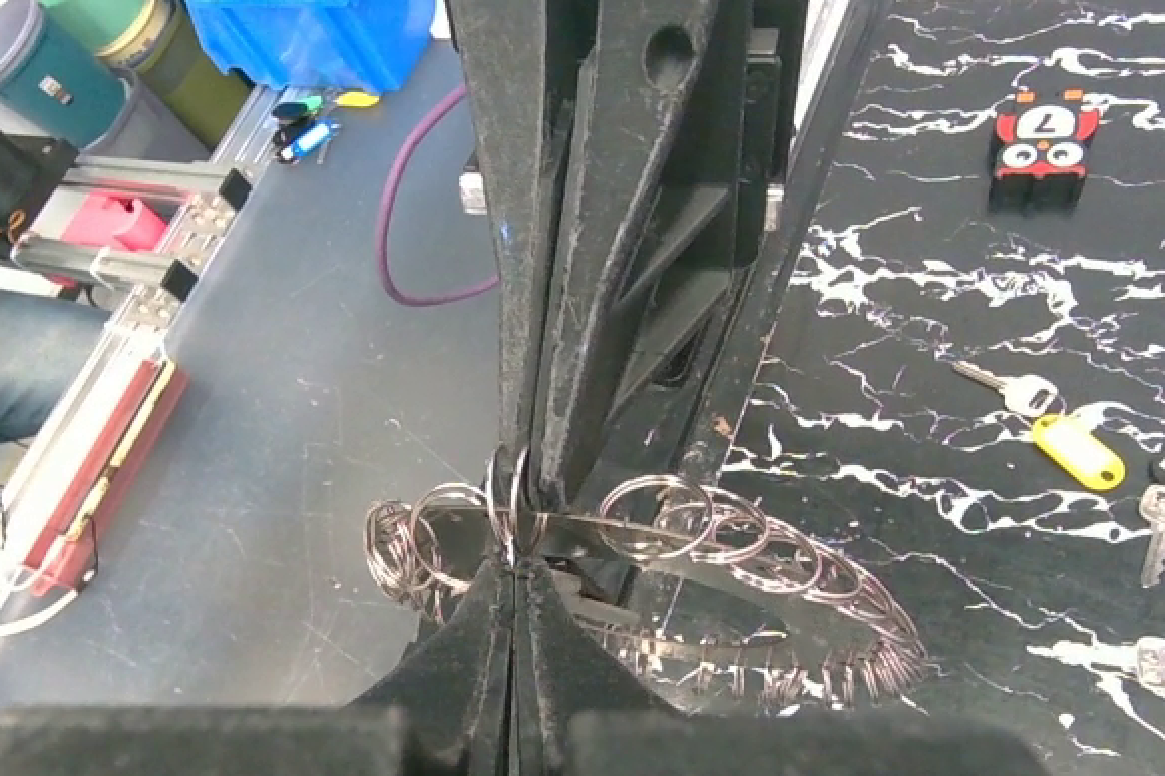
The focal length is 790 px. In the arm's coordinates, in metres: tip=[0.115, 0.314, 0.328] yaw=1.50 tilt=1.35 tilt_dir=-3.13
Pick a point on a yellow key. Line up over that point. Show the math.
Yellow key: pixel (1065, 440)
Where the gripper would land: (719, 766)
Gap right in the image ~ 0.199 m
Gap up in the image ~ 0.154 m
Image right, in the arm's axes = (cos(yaw), sin(yaw)) = (cos(1.50), sin(1.50)) = (0.071, 0.997)
Image up, in the arm's axes = (-sin(yaw), cos(yaw)) = (-0.997, 0.071)
Move = gap right * image right + gap up * image up = 0.199 * (0.071, 0.997) + 0.154 * (-0.997, 0.071) = (-0.139, 0.209) m
New position = tip + move = (0.115, 0.314) + (-0.139, 0.209) = (-0.024, 0.523) m
Length of the move = sqrt((-0.139)**2 + 0.209**2) = 0.251 m
Lined up to begin with (within 0.02 m)? 0.251 >= 0.02, so no
